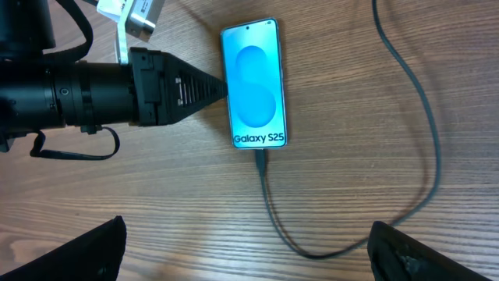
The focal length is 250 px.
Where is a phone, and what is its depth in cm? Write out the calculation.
Pixel: (250, 39)
Opposite edges: (248, 22), (261, 147)
Size in pixels = √((261 - 248)² + (147 - 22)²) = 126 px
True size ≈ 14.6 cm
Distance = focal length · true size / size in pixels = 250 · 14.6 / 126 = 29.0 cm
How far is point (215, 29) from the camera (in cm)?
31.4
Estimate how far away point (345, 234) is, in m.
0.30
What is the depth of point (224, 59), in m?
0.31
